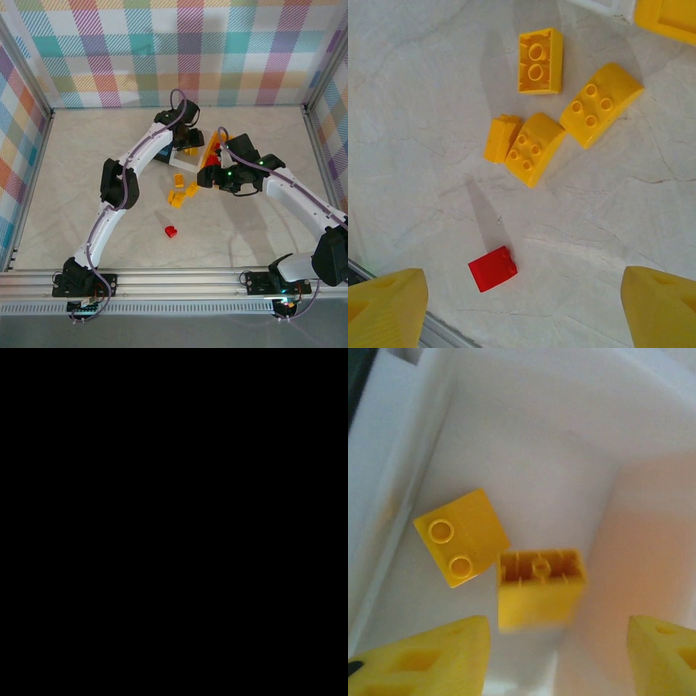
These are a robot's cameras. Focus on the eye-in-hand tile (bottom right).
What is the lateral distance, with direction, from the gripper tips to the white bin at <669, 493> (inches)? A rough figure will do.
Right 2 in
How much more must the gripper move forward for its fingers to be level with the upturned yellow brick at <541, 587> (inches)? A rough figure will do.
1 in
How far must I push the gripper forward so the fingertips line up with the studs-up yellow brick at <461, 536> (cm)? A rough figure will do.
4 cm
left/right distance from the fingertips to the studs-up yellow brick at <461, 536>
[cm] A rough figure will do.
Left 4 cm
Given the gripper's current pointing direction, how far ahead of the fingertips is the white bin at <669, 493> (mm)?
52 mm
